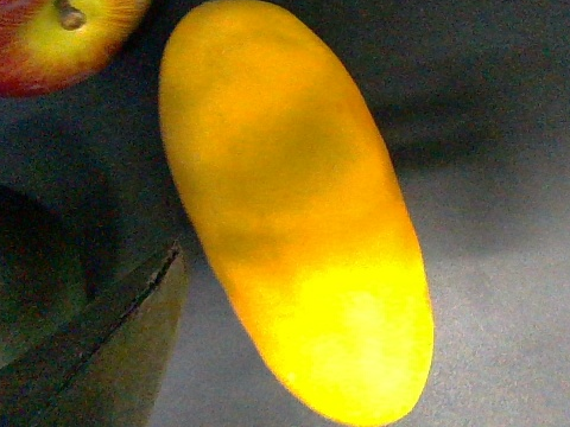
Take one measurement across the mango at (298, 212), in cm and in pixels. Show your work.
Physical size ≈ 5.2 cm
Edge pixels: (205, 254), (394, 170)
Size in the image = √((394 - 205)² + (254 - 170)²) = 207 px
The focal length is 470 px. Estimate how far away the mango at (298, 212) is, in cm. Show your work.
Distance from the camera = focal length × physical size / size in the image = 470 × 5.2 / 207 = 11.8 cm
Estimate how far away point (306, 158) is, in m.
0.110
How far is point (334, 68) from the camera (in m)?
0.123
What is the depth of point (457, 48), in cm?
15.4
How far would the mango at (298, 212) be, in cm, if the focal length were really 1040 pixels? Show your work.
Distance from the camera = focal length × physical size / size in the image = 1040 × 5.2 / 207 = 26.1 cm
